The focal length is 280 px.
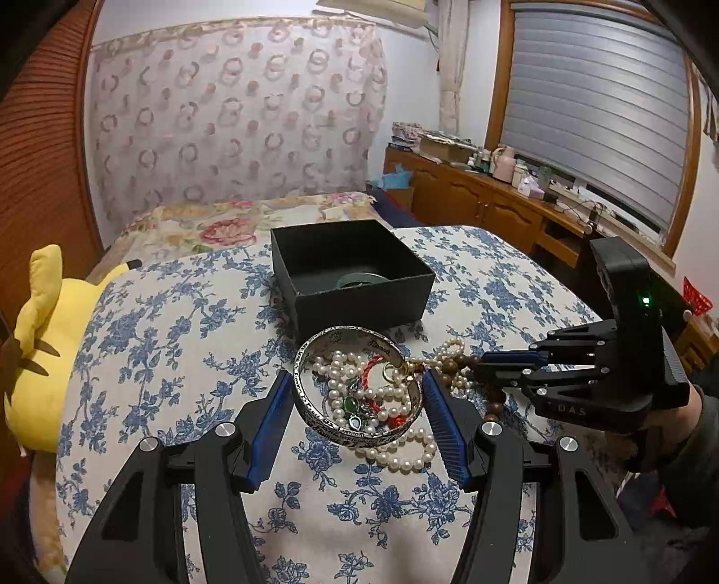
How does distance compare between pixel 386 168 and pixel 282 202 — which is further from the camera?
pixel 386 168

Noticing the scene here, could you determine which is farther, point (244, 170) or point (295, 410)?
point (244, 170)

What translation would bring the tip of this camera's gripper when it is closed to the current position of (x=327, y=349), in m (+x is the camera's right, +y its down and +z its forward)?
(-0.015, -0.014, 0.002)

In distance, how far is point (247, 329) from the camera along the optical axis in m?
0.241

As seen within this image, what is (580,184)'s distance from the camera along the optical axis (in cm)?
117.3

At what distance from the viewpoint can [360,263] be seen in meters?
0.341

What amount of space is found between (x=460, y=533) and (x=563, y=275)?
4.924 ft

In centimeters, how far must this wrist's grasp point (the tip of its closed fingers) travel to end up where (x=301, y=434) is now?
7.7

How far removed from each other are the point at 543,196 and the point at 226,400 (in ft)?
5.602

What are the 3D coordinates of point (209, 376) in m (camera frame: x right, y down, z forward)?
(-0.121, 0.057, 0.195)

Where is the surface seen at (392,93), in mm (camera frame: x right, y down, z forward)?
(273, -1765, 1795)

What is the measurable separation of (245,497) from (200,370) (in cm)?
11.2

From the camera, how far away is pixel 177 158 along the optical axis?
1443mm

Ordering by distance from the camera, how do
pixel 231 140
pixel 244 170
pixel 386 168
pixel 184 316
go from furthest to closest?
pixel 386 168, pixel 244 170, pixel 231 140, pixel 184 316

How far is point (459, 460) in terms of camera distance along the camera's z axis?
6.9 cm

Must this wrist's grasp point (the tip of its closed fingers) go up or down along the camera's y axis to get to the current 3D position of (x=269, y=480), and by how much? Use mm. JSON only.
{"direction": "down", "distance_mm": 75}

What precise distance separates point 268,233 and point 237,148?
1155 millimetres

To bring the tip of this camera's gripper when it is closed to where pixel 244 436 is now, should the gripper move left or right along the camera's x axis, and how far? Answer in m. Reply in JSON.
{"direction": "left", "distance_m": 0.035}

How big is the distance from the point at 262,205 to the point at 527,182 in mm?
1432

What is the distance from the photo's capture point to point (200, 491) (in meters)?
0.048

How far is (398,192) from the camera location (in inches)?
72.95

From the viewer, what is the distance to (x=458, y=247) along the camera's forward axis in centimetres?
42.8

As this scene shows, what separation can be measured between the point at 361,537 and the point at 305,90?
2.259 metres

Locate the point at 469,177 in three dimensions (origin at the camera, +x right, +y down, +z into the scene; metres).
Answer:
(0.668, -0.773, 1.450)

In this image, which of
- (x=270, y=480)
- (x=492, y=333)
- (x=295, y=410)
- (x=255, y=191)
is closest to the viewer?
(x=270, y=480)

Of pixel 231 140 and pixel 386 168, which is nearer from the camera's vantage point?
pixel 231 140

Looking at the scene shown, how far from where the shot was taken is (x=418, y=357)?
235mm
